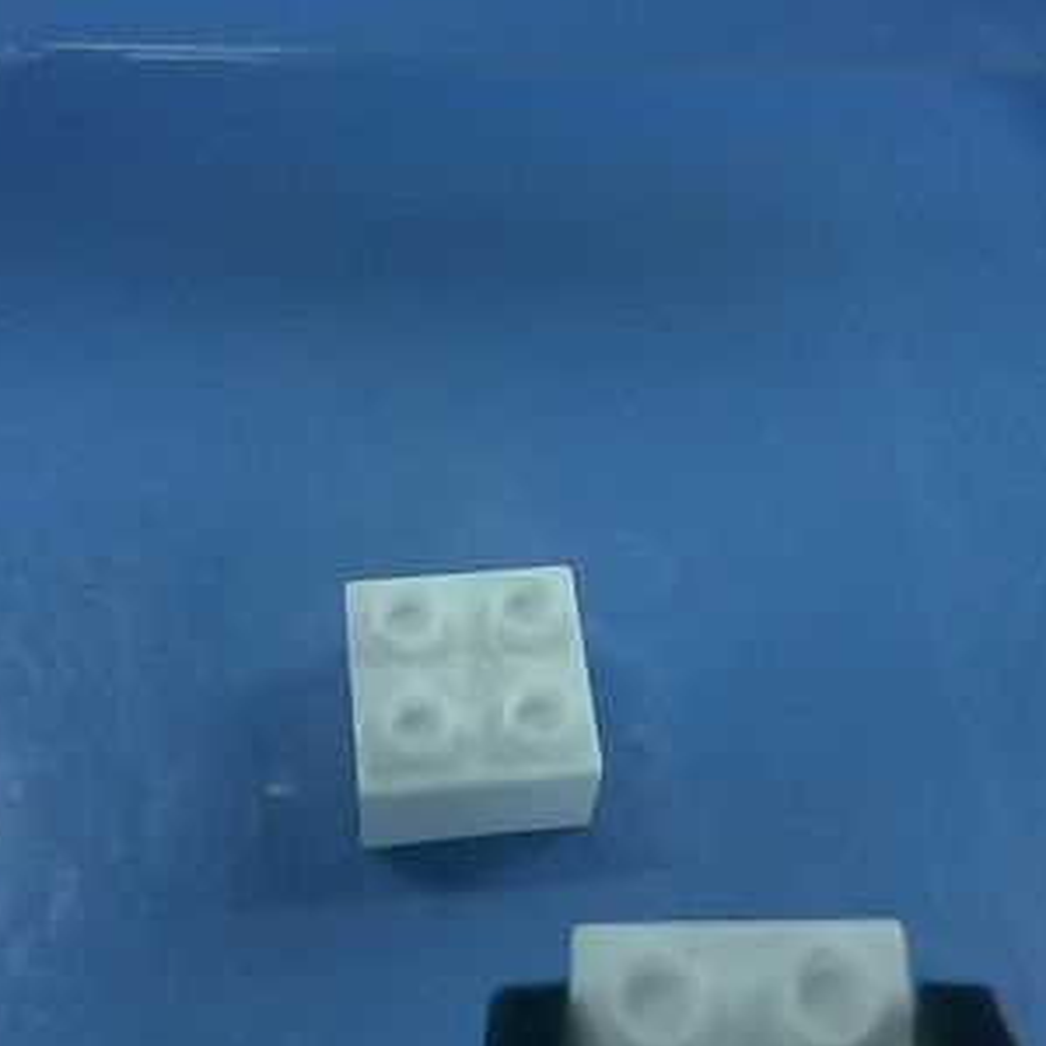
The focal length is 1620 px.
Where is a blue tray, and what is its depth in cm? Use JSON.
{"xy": [862, 264], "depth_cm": 29.7}
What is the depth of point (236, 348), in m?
0.271
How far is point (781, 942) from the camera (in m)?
0.153
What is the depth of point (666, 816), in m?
0.234
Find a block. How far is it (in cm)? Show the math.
Position in the image: (470, 690)
Edges: (464, 576), (483, 834)
Size in pixels = √((483 - 464)² + (834 - 576)²) = 259 px
True size ≈ 3.6 cm
Distance = focal length × true size / size in pixels = 1620 × 3.6 / 259 = 22.5 cm
